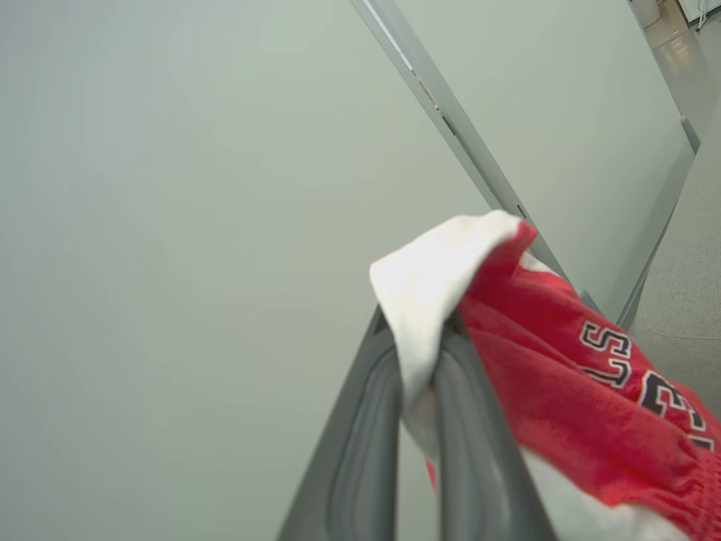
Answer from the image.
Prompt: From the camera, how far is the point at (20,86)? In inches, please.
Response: 16.4 in

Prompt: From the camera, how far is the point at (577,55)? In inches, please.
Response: 34.7 in

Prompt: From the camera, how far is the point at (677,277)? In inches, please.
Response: 19.0 in

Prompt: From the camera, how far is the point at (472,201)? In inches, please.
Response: 27.5 in

